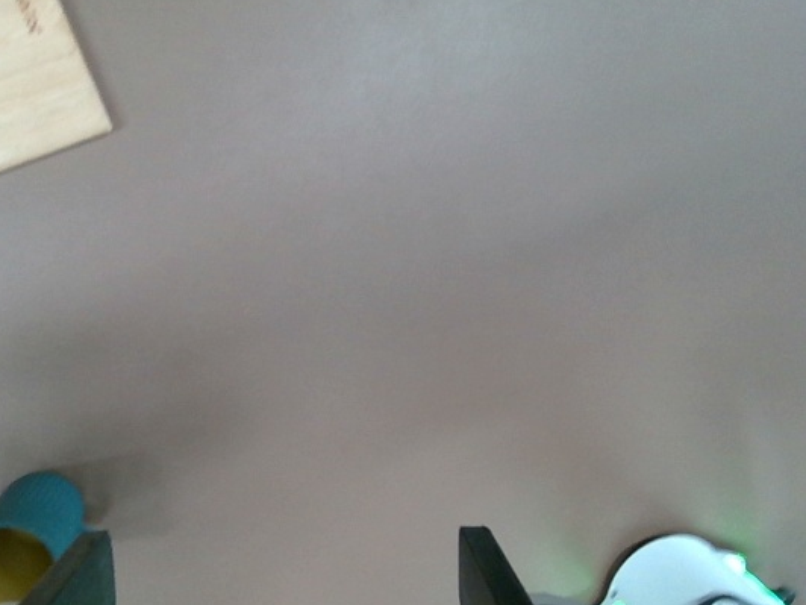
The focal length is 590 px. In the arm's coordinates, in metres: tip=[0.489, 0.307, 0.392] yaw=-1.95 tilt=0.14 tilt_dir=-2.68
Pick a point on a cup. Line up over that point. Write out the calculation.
Cup: at (35, 520)
Where the gripper would land: (266, 303)
Gap right in the image: about -0.194 m
Gap up in the image: about -0.156 m
Image right, in the arm's axes = (cos(yaw), sin(yaw)) = (cos(-1.95), sin(-1.95)) = (-0.370, -0.929)
Image up, in the arm's axes = (-sin(yaw), cos(yaw)) = (0.929, -0.370)
Move = gap right * image right + gap up * image up = -0.194 * (-0.370, -0.929) + (-0.156) * (0.929, -0.370) = (-0.073, 0.238) m
Target = tip + move = (0.489, 0.307) + (-0.073, 0.238) = (0.416, 0.545) m
Length of the move = sqrt((-0.073)^2 + 0.238^2) = 0.249 m
Lined up already (within 0.02 m)? 0.249 >= 0.02, so no
